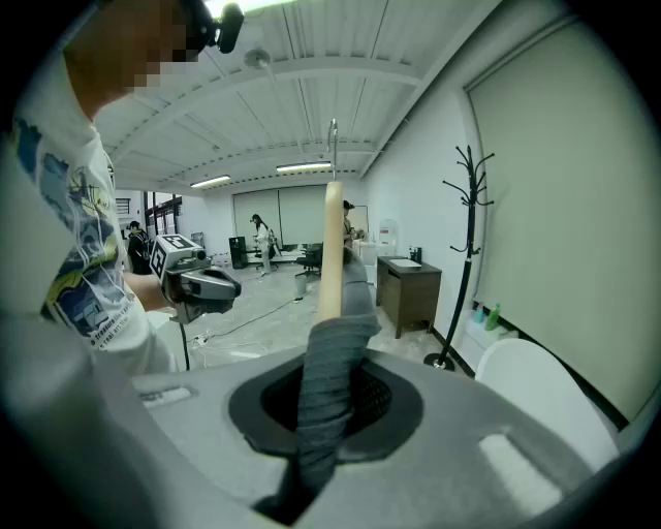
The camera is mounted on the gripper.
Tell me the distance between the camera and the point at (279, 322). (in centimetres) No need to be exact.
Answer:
190 cm
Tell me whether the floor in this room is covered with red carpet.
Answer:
No, it isn't.
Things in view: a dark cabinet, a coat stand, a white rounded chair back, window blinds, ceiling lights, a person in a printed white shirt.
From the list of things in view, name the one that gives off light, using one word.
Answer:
Lights
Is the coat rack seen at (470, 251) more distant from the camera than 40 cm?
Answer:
Yes
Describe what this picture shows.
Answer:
A fisheye view from a gripper holding a pale, stick-like object shows a bright white room with a person in a printed shirt holding a handheld device on the left, other people in the background, and a dark cabinet and black coat stand on the right.
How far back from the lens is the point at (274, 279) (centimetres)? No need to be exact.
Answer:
355 cm
